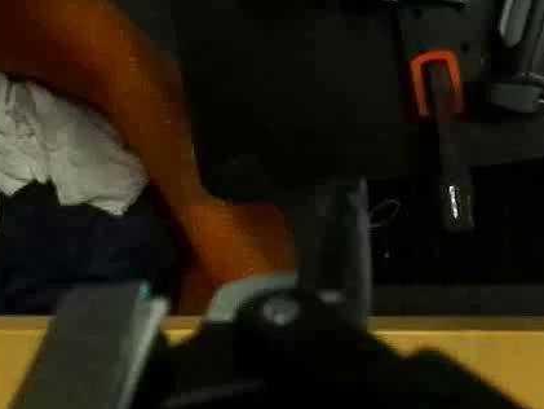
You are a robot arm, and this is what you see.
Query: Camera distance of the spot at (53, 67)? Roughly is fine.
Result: 86 centimeters
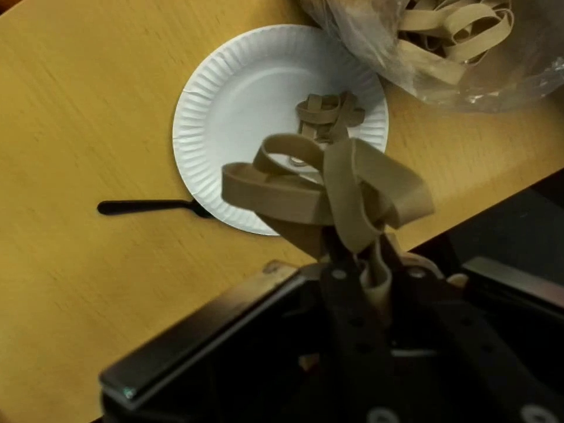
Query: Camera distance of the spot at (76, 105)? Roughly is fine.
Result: 42 centimeters
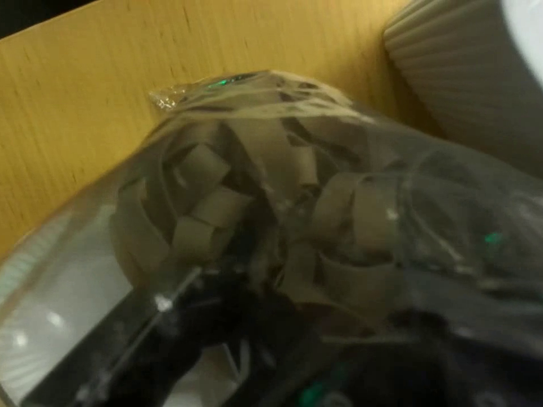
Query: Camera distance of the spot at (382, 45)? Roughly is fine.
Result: 25 centimeters
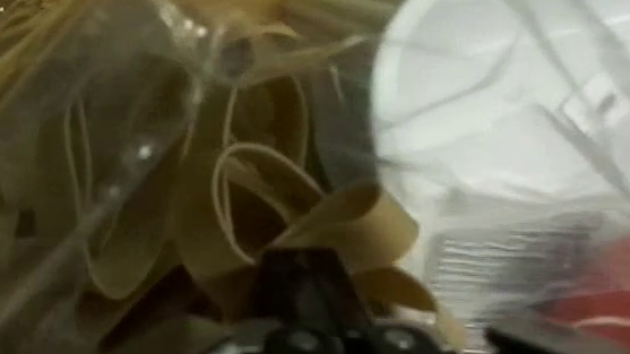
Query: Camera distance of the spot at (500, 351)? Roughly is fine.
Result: 13 centimeters
